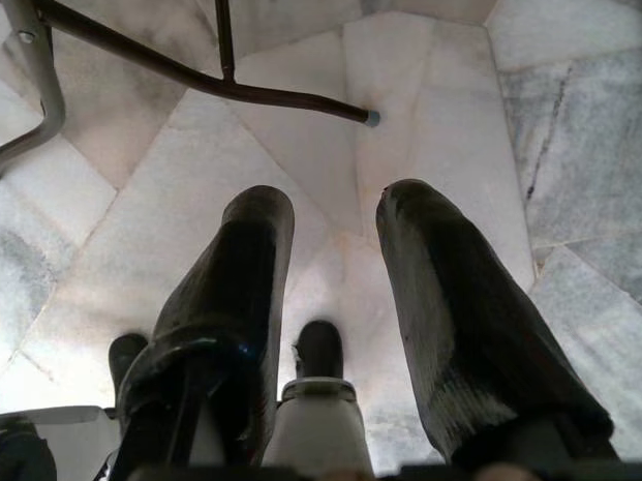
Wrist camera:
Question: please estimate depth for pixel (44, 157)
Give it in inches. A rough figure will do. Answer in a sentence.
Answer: I'd say 27 inches.

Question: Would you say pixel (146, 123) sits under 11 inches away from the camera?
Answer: No.

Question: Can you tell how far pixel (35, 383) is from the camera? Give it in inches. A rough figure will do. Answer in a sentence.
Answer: The depth is 27 inches.

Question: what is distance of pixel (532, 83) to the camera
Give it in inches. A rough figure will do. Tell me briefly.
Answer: Somewhere near 27 inches.

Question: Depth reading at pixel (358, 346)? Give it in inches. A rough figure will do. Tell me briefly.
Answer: Depth: 26 inches.

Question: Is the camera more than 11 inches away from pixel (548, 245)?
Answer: Yes.

